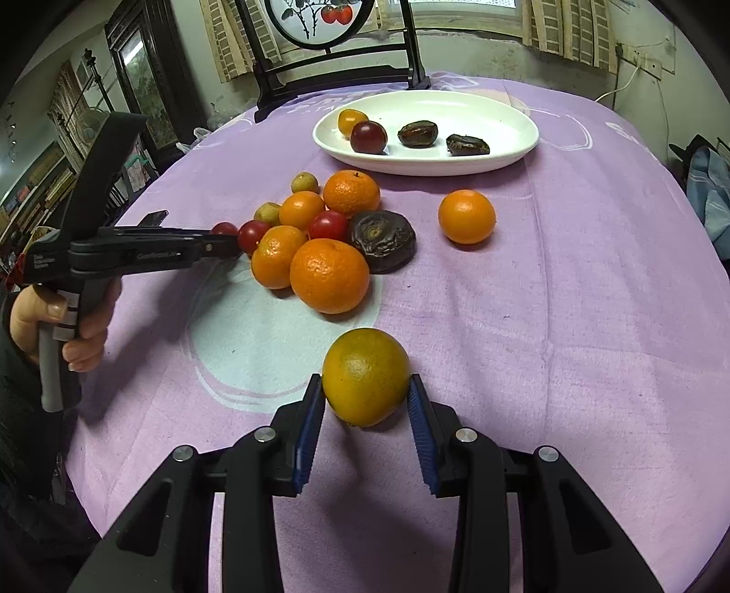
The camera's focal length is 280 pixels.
From the camera's view, to reach the white plate at [505, 128], which way must the orange at [331, 274] travel horizontally?
Answer: right
To end up at the dark wrinkled fruit at [381, 235], should the white plate at [505, 128] be nudged left or right?
Answer: left
hey, quick one: if someone slid the white plate at [505, 128] over to the dark wrinkled fruit at [381, 235], would it be getting closer to the camera or farther from it?
Answer: closer
Is the orange at [331, 274] located up or down from the white plate at [505, 128], as seen in the picture?
Answer: down
Should the dark wrinkled fruit at [381, 235] go down or up in the frame in order to reach the white plate at [505, 128]?
Answer: up
is the orange at [331, 274] less than 1 inch across
Answer: No.
The white plate at [505, 128] is fixed in place. Closer to the camera or farther from it: which way does the orange at [331, 274] have to go to reach it?
Answer: farther
